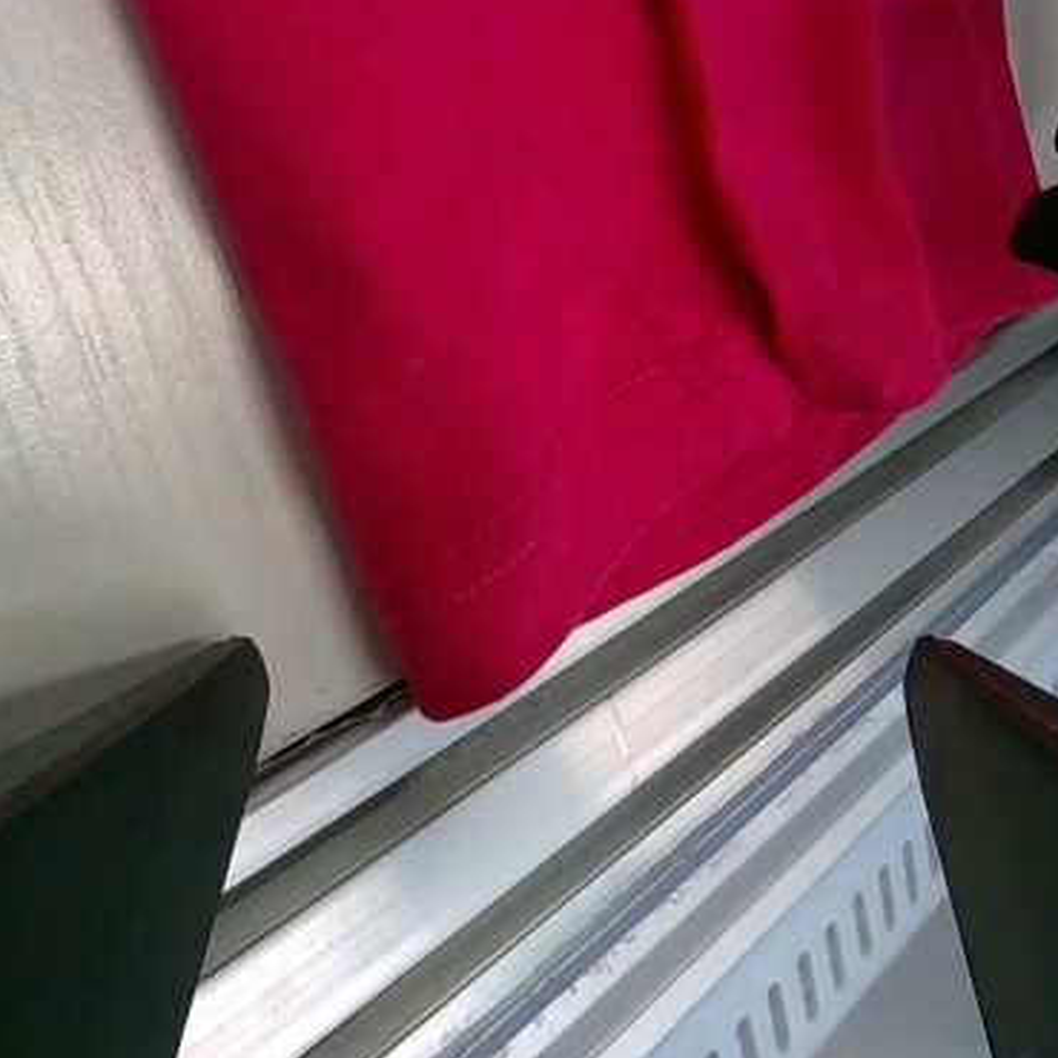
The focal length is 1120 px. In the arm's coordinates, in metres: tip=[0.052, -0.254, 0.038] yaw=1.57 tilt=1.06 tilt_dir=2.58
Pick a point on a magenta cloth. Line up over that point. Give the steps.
Magenta cloth: pixel (615, 153)
Where the gripper would land: (456, 644)
Offset right in the image ≈ 0.033 m
Offset up in the image ≈ 0.078 m
Image right, in the arm's axes = (cos(yaw), sin(yaw)) = (cos(1.57), sin(1.57)) = (0.001, 1.000)
Image up, in the arm's axes = (-sin(yaw), cos(yaw)) = (-1.000, 0.001)
Move = offset right * image right + offset up * image up = 0.033 * (0.001, 1.000) + 0.078 * (-1.000, 0.001) = (-0.078, 0.033) m
Target = tip + move = (0.052, -0.254) + (-0.078, 0.033) = (-0.026, -0.221) m
Length of the move = sqrt((-0.078)^2 + 0.033^2) = 0.085 m
Lined up already (within 0.02 m)? 0.085 >= 0.02, so no
